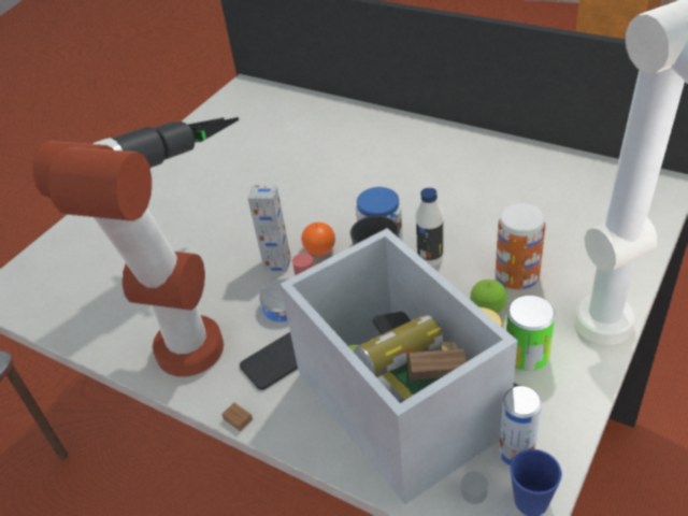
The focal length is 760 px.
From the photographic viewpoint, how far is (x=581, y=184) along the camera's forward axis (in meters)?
1.594

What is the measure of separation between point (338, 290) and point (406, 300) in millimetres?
118

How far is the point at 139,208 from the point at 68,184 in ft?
0.315

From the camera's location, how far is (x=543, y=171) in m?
1.639

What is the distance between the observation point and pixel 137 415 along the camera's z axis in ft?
7.805

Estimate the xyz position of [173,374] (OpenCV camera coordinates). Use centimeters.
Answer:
(-29.5, 20.2, 130.9)

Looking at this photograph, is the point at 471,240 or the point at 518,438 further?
the point at 471,240

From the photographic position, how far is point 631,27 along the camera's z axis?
0.930 m

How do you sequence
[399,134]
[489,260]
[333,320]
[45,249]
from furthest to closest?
[399,134] → [45,249] → [489,260] → [333,320]

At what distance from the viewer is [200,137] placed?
1314 millimetres

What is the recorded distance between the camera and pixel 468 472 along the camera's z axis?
109.9 centimetres

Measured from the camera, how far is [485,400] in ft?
3.485

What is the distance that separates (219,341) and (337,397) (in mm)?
277

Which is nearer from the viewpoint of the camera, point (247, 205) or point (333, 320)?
point (333, 320)

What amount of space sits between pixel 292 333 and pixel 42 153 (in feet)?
1.599

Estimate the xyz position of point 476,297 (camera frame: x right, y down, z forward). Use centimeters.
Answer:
(23.2, 6.9, 132.2)

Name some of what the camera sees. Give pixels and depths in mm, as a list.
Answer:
- box [270,227]: 1410 mm
- block [237,416]: 1223 mm
- bottle [429,228]: 1392 mm
- cup [536,478]: 1085 mm

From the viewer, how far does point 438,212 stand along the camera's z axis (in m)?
1.380
